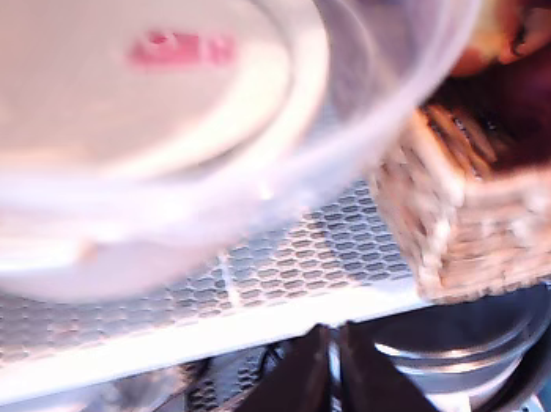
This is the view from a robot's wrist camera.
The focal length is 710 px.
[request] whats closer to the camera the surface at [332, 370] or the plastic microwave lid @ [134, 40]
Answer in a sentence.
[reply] Between the surface at [332, 370] and the plastic microwave lid @ [134, 40], the one that comes first in depth is the surface at [332, 370].
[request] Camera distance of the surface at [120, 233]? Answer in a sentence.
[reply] The surface at [120, 233] appears at a camera distance of 11.4 inches.
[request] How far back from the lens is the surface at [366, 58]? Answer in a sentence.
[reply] Along the camera's viewing axis, the surface at [366, 58] is 14.2 inches out.
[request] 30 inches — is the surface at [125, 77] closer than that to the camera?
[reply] Yep.
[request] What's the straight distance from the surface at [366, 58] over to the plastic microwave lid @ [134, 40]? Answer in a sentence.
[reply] The plastic microwave lid @ [134, 40] lies at a distance from the surface at [366, 58] of about 4.7 inches.
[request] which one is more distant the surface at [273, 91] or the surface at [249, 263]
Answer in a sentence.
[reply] Of the two, the surface at [273, 91] and the surface at [249, 263], the farther is the surface at [249, 263].
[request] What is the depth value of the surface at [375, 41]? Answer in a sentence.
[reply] In camera coordinates, the surface at [375, 41] has a depth of 14.4 inches.
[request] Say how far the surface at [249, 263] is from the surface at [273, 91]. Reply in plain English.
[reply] Straight-line distance, the surface at [249, 263] to the surface at [273, 91]: 4.7 inches.
